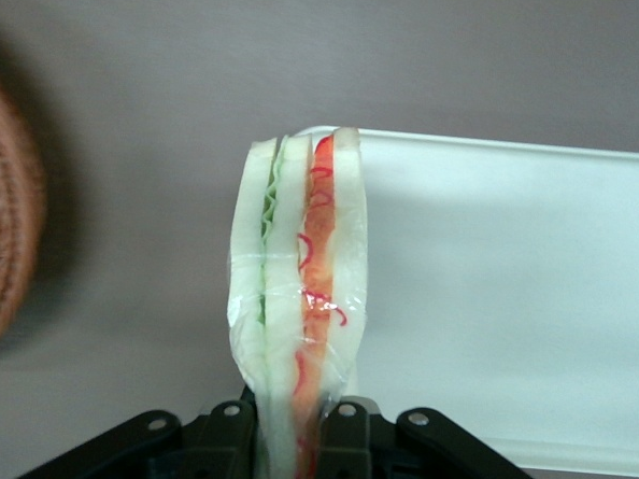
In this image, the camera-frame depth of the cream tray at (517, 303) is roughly 31.8 cm.
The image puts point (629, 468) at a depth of 35.4 cm.
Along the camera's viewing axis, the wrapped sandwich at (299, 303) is 13.3 cm out.
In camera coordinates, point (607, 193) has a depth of 29.3 cm.
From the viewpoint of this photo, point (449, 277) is 31.5 cm away.
